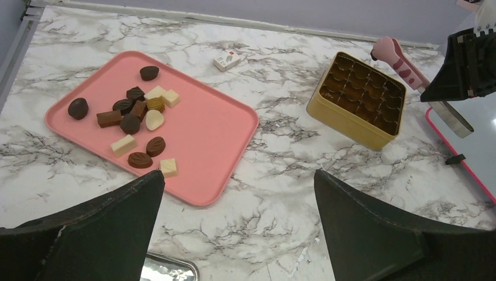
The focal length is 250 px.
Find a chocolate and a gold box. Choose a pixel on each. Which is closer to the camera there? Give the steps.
Chocolate: pixel (130, 123), depth ≈ 40.8 cm
Gold box: pixel (351, 126), depth ≈ 51.1 cm
Depths: 40.8 < 51.1
Closer: chocolate
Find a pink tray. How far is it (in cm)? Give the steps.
Pixel: (216, 129)
Edge pixels: (82, 82), (237, 164)
Span in pixels = √((237 - 82)² + (164 - 82)²) = 175 px
True span ≈ 30.9 cm
Depth = focal length × true span / span in pixels = 250 × 30.9 / 175 = 44.1 cm
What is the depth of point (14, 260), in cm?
5.4
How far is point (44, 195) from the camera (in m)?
0.35
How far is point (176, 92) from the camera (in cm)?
48.6
